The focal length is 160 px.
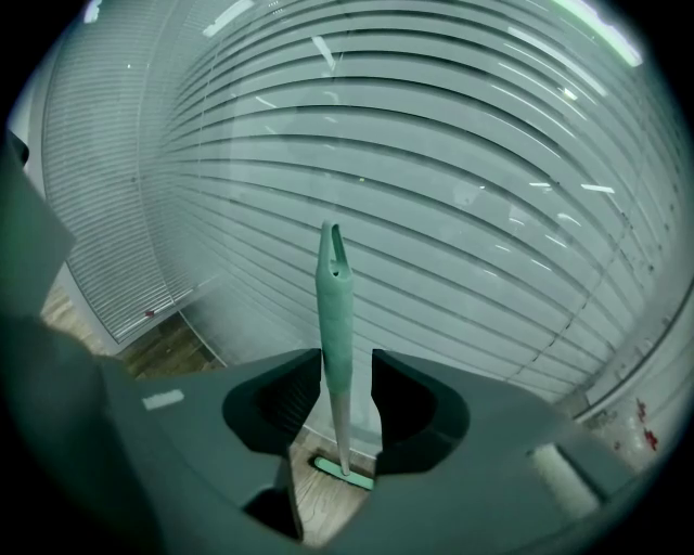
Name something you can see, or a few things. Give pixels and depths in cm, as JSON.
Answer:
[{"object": "teal broom", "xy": [333, 314], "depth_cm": 8.5}]

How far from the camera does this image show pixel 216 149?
0.13 m

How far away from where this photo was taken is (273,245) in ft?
0.51

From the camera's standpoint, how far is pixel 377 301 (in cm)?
13.6

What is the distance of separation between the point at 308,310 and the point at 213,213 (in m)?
0.19

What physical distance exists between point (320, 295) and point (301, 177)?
9.4 centimetres

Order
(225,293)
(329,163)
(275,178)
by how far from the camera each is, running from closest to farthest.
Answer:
(329,163) < (275,178) < (225,293)

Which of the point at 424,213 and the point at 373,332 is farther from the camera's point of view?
the point at 373,332

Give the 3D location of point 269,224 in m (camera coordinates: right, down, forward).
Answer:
(-0.076, -0.045, 0.148)

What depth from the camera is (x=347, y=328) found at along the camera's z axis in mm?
88

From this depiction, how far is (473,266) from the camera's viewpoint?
0.310ft

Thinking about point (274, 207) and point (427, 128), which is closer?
point (427, 128)

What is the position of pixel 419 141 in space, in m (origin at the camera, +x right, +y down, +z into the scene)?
(0.042, -0.077, 0.077)

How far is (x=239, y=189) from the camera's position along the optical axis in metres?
0.14

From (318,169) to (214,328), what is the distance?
56.8cm

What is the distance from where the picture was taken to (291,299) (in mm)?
181

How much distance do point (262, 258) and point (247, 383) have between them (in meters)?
0.14

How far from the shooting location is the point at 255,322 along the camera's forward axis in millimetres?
251
